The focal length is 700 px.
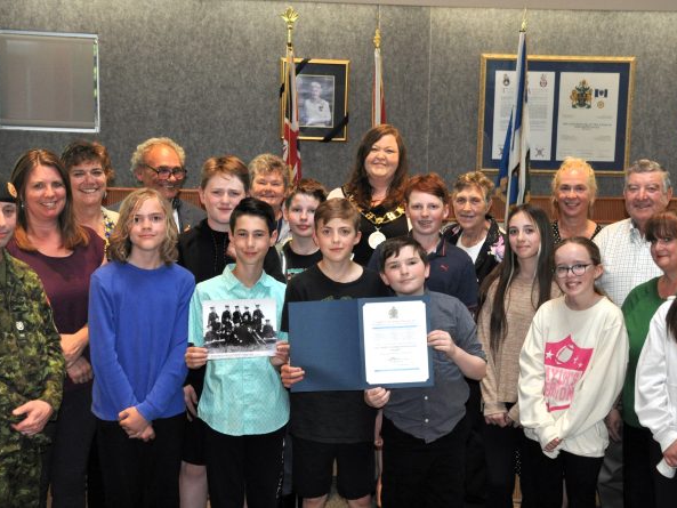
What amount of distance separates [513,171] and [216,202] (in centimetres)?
177

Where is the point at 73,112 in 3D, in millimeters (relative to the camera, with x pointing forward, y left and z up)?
(5346, 1969, 1055)

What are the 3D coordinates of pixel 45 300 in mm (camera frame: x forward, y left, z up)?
(2389, 973, -156)

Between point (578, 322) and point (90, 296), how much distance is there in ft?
5.81

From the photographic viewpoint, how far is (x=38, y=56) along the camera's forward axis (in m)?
5.25

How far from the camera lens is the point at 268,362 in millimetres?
2552

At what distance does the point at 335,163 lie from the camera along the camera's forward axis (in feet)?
18.2

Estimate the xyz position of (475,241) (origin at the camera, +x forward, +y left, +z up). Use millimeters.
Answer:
(3279, -645, 59)

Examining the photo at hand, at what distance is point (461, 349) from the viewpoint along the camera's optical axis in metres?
2.53

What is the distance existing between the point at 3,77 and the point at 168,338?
12.0 ft

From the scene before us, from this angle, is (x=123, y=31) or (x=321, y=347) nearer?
(x=321, y=347)

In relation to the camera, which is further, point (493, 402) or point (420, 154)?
point (420, 154)

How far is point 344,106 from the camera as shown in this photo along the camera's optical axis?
5419 millimetres

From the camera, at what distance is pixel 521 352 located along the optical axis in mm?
2720

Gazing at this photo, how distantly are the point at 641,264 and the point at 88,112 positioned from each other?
4.11 meters

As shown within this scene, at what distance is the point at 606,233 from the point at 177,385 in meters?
2.00

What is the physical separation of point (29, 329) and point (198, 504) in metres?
1.02

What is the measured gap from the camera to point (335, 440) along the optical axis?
254 centimetres

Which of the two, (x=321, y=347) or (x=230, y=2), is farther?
(x=230, y=2)

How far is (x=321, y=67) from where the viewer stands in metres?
5.35

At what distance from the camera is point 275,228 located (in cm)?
272
